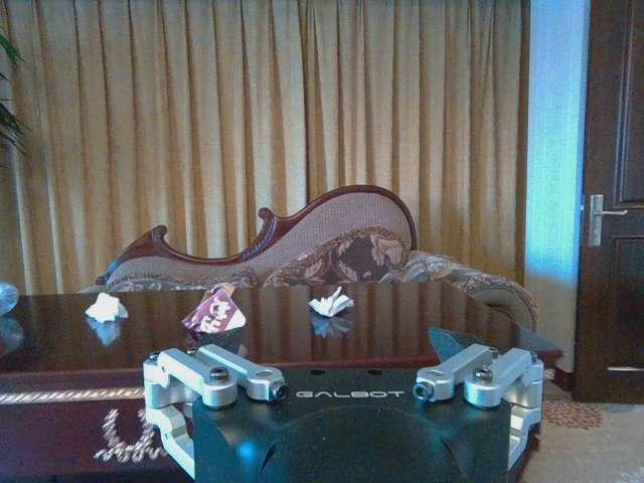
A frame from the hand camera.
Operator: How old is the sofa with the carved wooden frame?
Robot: The photo can't tell me how old the sofa is.
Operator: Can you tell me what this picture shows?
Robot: A robot gripper faces a glossy dark wooden table with crumpled white pieces and a purple wrapper on it, with an ornate sofa, long curtains and a door behind.
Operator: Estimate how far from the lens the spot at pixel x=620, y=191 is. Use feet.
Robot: 5.8
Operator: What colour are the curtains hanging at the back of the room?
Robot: Golden beige
